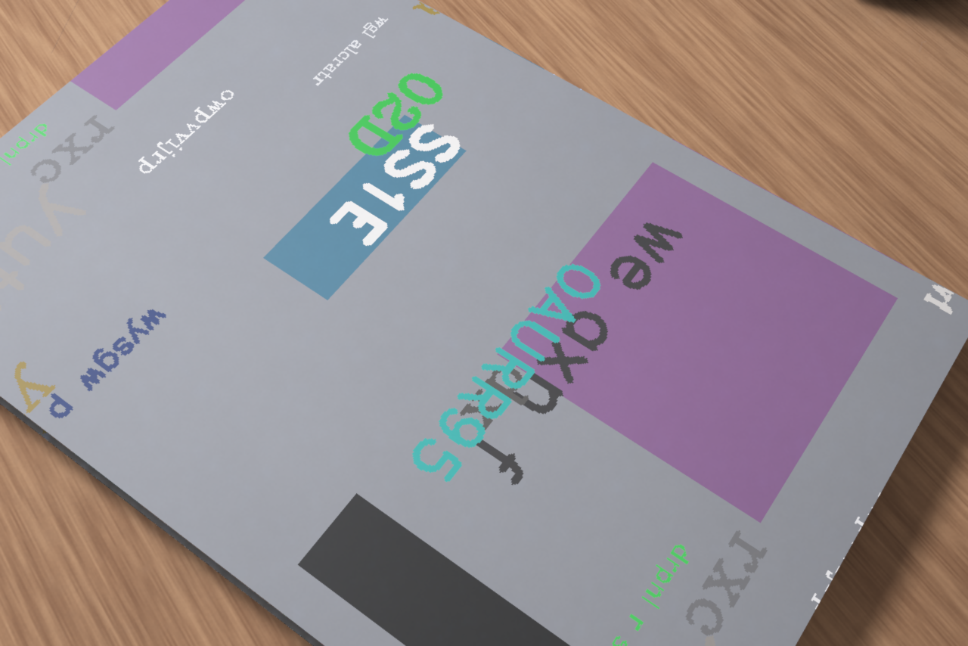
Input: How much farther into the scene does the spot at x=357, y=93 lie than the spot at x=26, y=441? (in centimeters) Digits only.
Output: 3.8
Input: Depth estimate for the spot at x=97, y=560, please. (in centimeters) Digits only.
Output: 23.2
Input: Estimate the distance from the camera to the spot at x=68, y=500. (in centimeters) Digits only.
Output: 23.9
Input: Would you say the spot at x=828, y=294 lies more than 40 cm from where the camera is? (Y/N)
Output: N
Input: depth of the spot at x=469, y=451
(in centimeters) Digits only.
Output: 23.4
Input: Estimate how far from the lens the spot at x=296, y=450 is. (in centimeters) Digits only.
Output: 23.3
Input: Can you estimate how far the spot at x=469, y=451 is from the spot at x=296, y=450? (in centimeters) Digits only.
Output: 3.7
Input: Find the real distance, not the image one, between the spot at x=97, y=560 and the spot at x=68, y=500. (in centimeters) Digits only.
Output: 1.6
